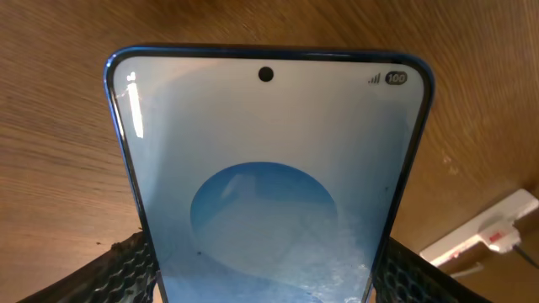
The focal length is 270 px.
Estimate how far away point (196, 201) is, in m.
0.075
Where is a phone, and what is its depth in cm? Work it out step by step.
Pixel: (270, 134)
Endpoints: (128, 172), (405, 180)
Apparent size = sqrt((405 - 128)^2 + (180 - 172)^2) = 277 px
Real size: about 7.2 cm
Distance = focal length * real size / apparent size = 270 * 7.2 / 277 = 7.0 cm
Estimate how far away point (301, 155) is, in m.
0.068
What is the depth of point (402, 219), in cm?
38.4
